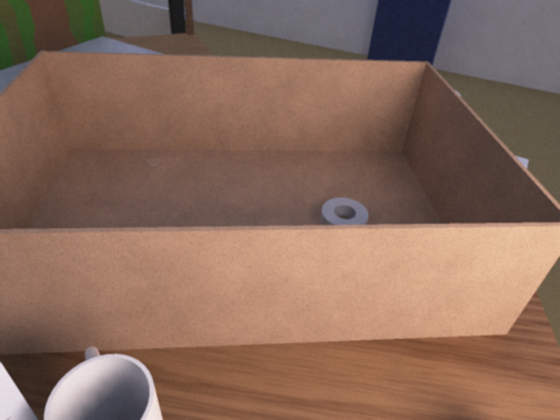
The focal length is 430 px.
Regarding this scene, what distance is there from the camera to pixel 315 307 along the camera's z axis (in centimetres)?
44.0

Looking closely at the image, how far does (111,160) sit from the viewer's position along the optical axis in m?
0.723

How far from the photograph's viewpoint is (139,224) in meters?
0.607

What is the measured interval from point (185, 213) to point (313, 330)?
10.61 inches

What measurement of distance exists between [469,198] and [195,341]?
0.392 m

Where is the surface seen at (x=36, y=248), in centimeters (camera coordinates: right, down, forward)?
(-20.2, 3.2, 35.8)

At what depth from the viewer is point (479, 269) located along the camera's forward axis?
423mm

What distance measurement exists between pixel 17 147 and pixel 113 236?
0.999 feet

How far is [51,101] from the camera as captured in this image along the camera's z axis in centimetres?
66.3

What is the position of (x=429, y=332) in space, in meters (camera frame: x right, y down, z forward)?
(0.169, 0.139, 0.488)

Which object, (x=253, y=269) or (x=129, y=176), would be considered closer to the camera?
(x=253, y=269)

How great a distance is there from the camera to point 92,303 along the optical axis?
407mm

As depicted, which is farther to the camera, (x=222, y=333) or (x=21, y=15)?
(x=21, y=15)

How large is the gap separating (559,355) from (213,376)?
386 millimetres

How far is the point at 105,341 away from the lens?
0.447 m

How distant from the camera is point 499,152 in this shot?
0.506 meters

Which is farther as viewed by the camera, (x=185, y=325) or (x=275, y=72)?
(x=275, y=72)
